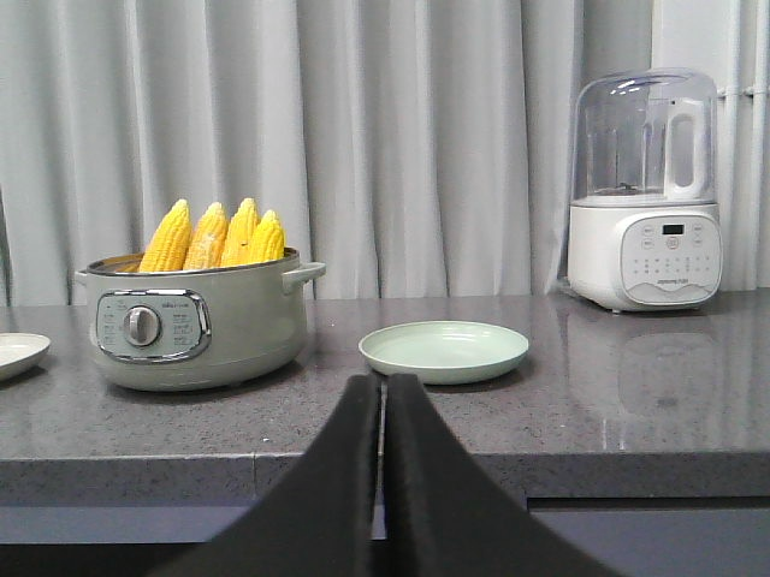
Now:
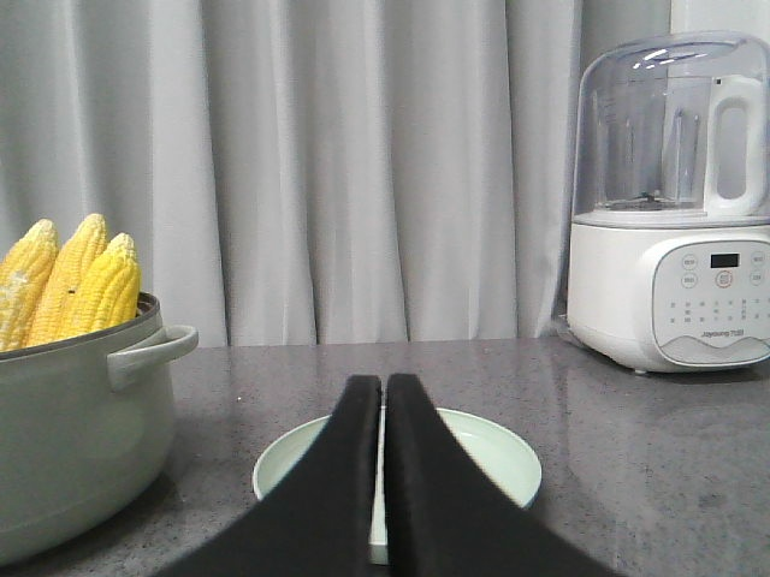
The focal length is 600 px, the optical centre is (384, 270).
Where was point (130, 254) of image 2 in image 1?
[277, 222]
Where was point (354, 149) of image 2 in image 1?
[408, 152]
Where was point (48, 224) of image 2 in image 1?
[219, 205]
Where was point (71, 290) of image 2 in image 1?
[243, 243]
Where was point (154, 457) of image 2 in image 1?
[300, 338]
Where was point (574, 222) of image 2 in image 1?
[572, 205]
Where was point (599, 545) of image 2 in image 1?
[560, 382]
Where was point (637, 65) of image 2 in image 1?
[613, 92]
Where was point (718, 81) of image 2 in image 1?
[673, 102]
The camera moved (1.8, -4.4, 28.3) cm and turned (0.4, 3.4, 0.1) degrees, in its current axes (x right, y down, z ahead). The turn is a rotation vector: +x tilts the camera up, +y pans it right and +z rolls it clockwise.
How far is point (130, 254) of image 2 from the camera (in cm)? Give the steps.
Same point in image 1: (277, 222)
Lens distortion: small
Without the rotation = (277, 222) rotated by (-0.4, -3.4, -0.1) degrees = (240, 226)
Disparity in x = 240 − 130 = 110 px
Pixels from centre = 240 − 384 = -144 px
Depth = (focal length × move right − pixels from centre × move ahead) ÷ disparity = (600 × 1.8 − (-144) × 28.3) ÷ 110 = (1080 − (-4075.2)) ÷ 110 = 5155.2 ÷ 110 = 46.9 cm
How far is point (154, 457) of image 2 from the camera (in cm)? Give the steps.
Same point in image 1: (300, 338)
Lens distortion: small
Without the rotation = (300, 338) rotated by (-0.4, -3.4, -0.1) degrees = (263, 343)
Disparity in y = 343 − 457 = -114 px
Pixels from centre = 343 − 270 = 73 px
Depth = (focal length × move down − pixels from centre × move ahead) ÷ disparity = (600 × (-4.4) − 73 × 28.3) ÷ (-114) = (-2640 − 2065.9) ÷ (-114) = -4705.9 ÷ (-114) = 41.3 cm
